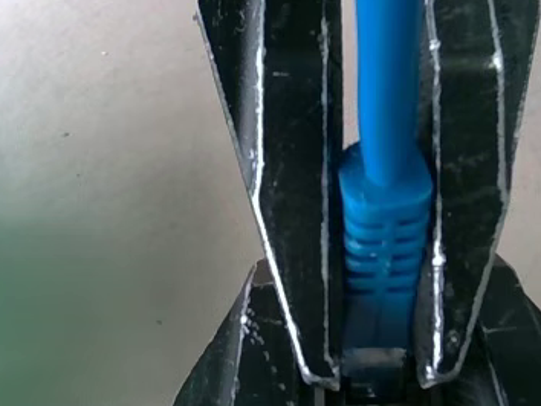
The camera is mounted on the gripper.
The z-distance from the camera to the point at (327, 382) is 2.4 inches.
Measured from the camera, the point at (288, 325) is 2.5 inches away.
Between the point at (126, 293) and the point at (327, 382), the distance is 3.2 inches.
